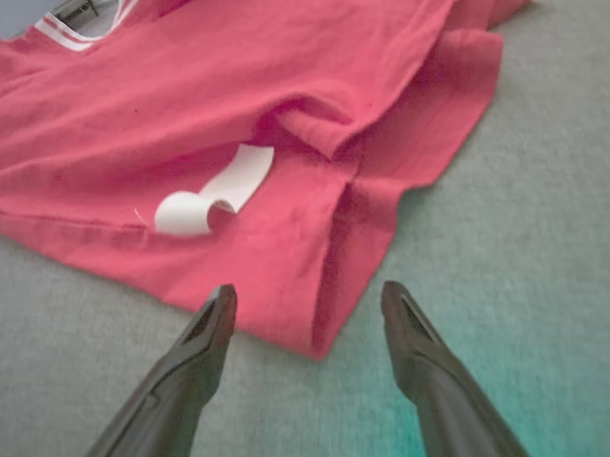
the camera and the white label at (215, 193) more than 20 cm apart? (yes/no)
no
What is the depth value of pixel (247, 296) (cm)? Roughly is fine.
Close to 12 cm.
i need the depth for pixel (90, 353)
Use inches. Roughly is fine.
I'd estimate 5 in.
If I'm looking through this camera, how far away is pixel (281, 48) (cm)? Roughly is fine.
The depth is 17 cm.
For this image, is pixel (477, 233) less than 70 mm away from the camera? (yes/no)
no
